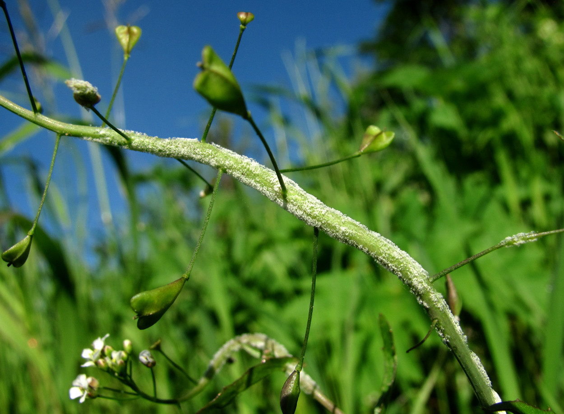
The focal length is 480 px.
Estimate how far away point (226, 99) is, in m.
0.041
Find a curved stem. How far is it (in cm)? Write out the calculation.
Location: (203, 227)
Edges: (187, 279), (220, 168)
Apparent size = sqrt((220 - 187)**2 + (279 - 168)**2) = 116 px
True size ~ 1.2 cm
Distance = focal length * true size / apparent size = 480 * 1.2 / 116 = 5.0 cm
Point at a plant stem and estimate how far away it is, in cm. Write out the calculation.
Location: (311, 299)
Edges: (299, 371), (318, 227)
Apparent size = sqrt((318 - 299)**2 + (371 - 227)**2) = 145 px
True size ~ 1.5 cm
Distance = focal length * true size / apparent size = 480 * 1.5 / 145 = 5.0 cm
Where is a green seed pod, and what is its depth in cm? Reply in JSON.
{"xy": [219, 85], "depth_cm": 4.1}
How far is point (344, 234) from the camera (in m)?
0.050
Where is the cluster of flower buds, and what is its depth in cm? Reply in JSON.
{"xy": [107, 356], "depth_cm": 6.8}
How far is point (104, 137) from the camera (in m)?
0.056
